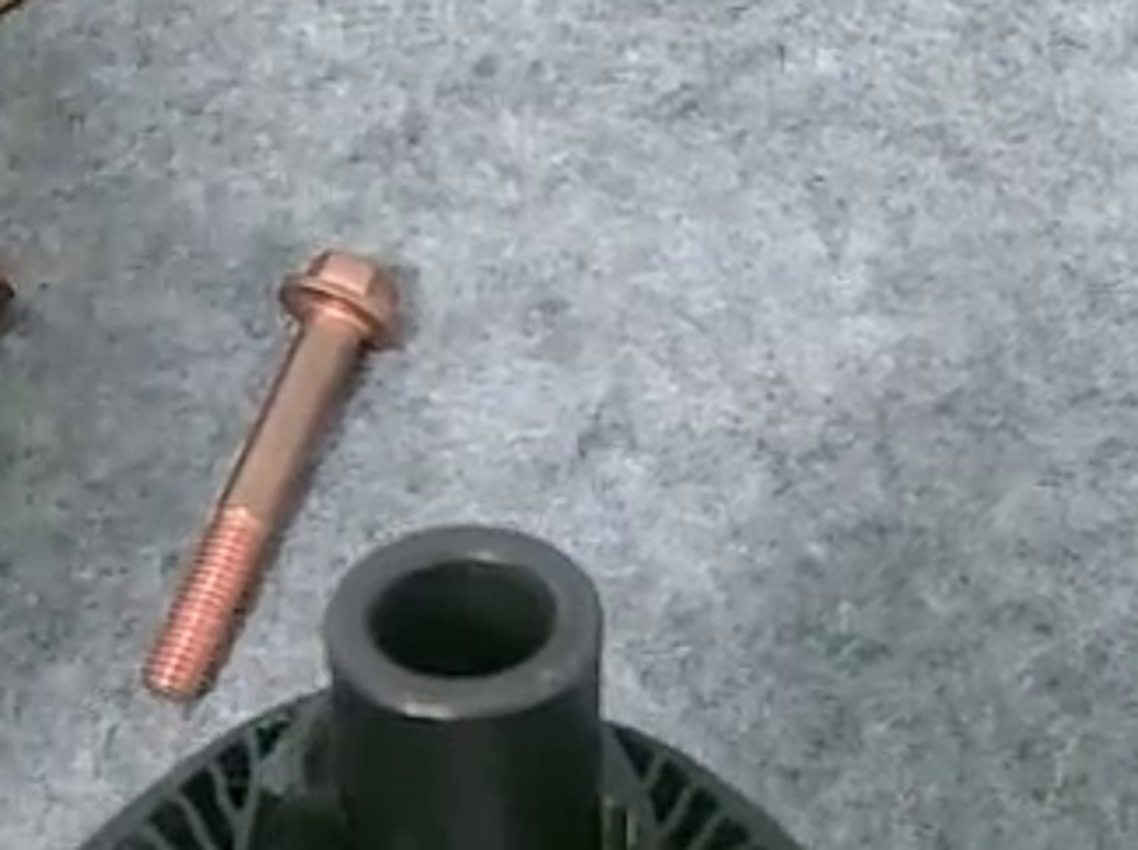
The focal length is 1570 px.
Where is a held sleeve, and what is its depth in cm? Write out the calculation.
Position in the image: (460, 760)
Edge pixels: (335, 782), (601, 774)
Apparent span = √((601 − 335)² + (782 − 774)²) = 266 px
Physical span ≈ 1.9 cm
Distance from the camera = focal length × physical span ÷ apparent span = 1570 × 1.9 ÷ 266 = 11.2 cm
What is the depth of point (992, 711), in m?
0.232
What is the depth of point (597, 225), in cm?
27.3
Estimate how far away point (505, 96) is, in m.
0.286
